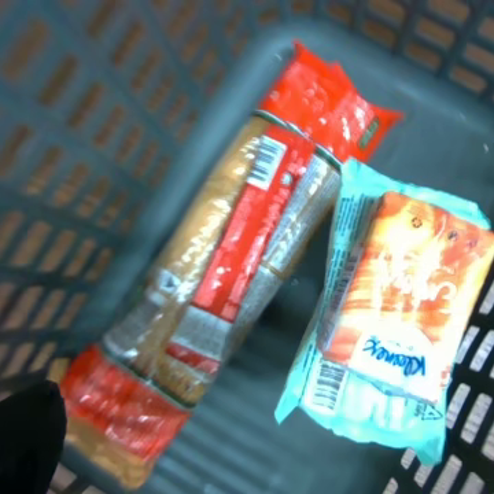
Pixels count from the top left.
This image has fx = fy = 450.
Seen from the wrist camera, is moving the packet at (368, 413) toward the basket at (51, 111) a move to the right or to the left?
Answer:
left
If the packet at (368, 413) were slid to the basket at (51, 111), which way would it move in the image, down or up?
Answer:
up
